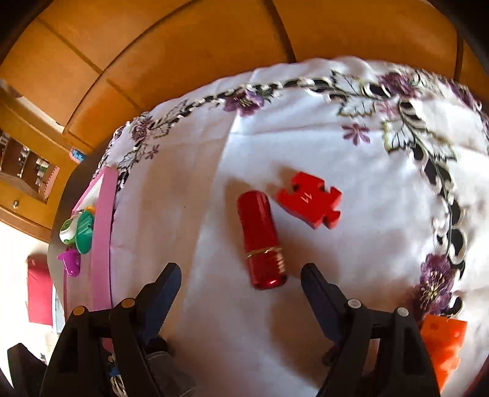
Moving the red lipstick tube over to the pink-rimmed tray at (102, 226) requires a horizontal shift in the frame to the left.
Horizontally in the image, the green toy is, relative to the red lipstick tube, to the left.
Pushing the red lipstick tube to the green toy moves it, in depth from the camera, farther
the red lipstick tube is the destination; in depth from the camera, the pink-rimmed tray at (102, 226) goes closer
